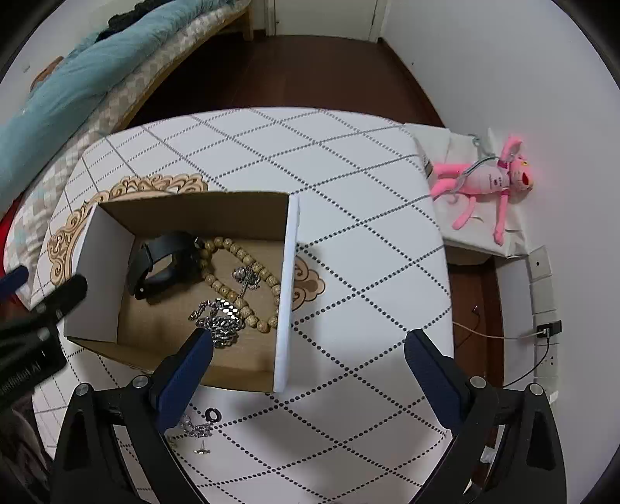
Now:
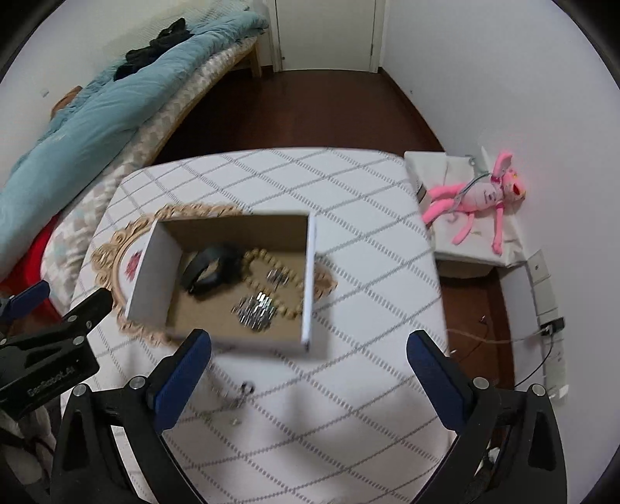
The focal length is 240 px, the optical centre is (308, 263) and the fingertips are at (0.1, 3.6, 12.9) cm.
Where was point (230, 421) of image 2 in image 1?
[196, 449]
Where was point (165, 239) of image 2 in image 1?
[109, 227]
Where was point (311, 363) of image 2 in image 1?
[290, 391]
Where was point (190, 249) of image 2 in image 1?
[140, 236]
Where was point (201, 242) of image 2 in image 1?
[153, 228]
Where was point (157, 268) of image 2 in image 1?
[100, 263]
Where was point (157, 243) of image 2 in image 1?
[98, 232]
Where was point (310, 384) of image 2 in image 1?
[289, 412]
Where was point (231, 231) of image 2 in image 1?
[189, 213]
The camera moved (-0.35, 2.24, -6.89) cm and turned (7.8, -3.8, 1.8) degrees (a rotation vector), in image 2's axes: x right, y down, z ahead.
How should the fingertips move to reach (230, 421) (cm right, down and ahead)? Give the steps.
Match in image 1: (196, 449)
Lens distortion: too large to triangulate
Depth: about 19.7 cm
Right of the camera: about -8.1 cm
Down from the camera: about 16.3 cm
From the fingertips = (right, down, depth) - fingertips = (-8.1, 16.3, 19.7) - (0.1, 3.6, 12.9) = (-8.2, 12.7, 6.8) cm
Would closing now pinch that exact spot? no
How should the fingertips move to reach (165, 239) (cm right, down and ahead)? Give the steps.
Match in image 1: (109, 227)
Lens distortion: too large to triangulate
Depth: about 24.3 cm
Right of the camera: about -16.7 cm
Down from the camera: about -2.8 cm
From the fingertips = (right, down, depth) - fingertips = (-16.7, -2.8, 24.3) - (0.1, 3.6, 12.9) = (-16.8, -6.4, 11.4) cm
Would closing now pinch that exact spot? no
